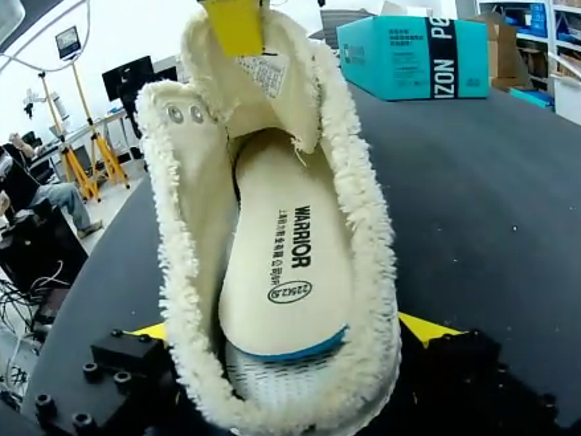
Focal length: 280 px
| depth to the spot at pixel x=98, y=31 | 2309 millimeters |
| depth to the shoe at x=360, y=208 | 87 millimeters |
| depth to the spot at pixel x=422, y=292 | 120 millimeters |
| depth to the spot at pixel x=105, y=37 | 2386 millimeters |
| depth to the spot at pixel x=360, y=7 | 2562 millimeters |
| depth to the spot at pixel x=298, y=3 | 2408 millimeters |
